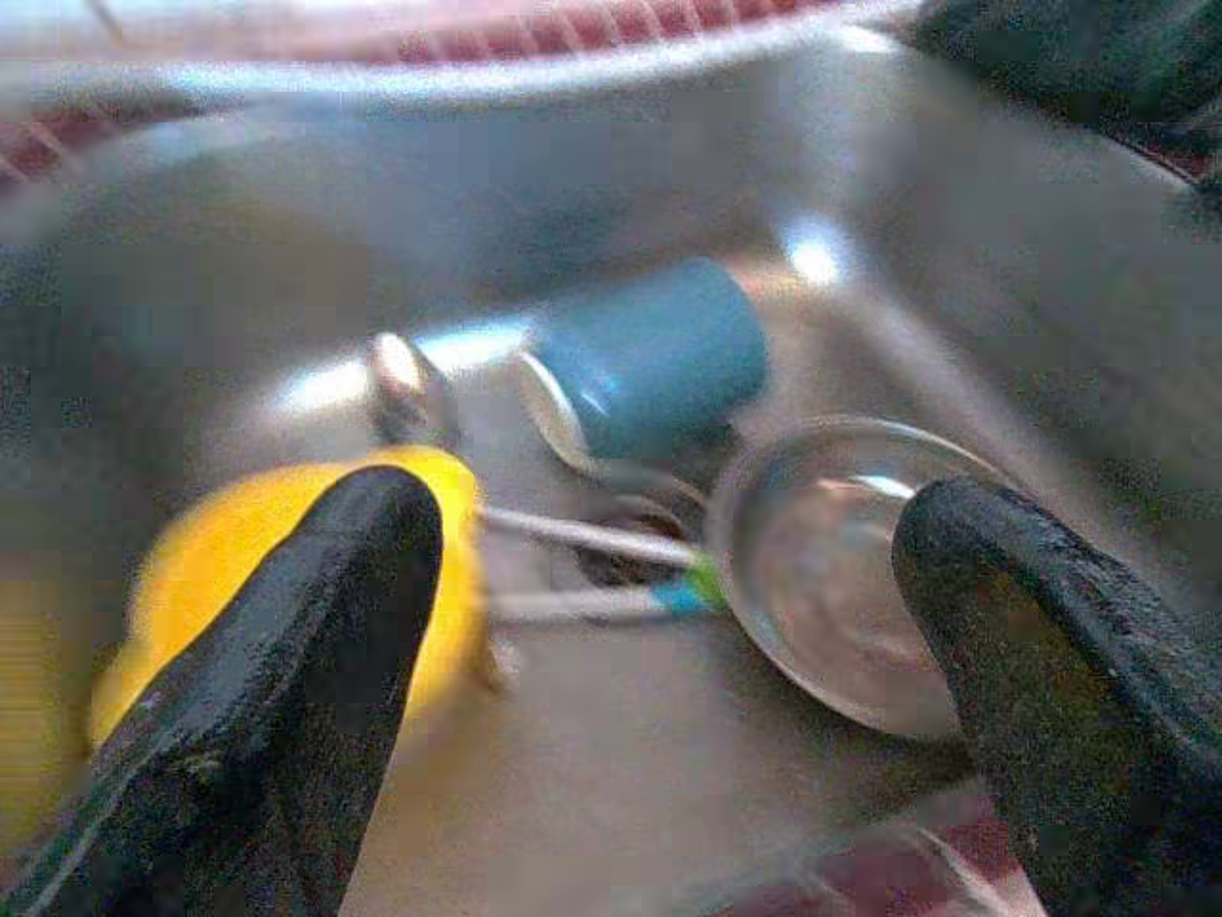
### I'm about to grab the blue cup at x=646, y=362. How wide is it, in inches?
3.0 in

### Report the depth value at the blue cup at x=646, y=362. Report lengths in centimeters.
32.4 cm

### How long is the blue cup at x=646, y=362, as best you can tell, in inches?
4.3 in

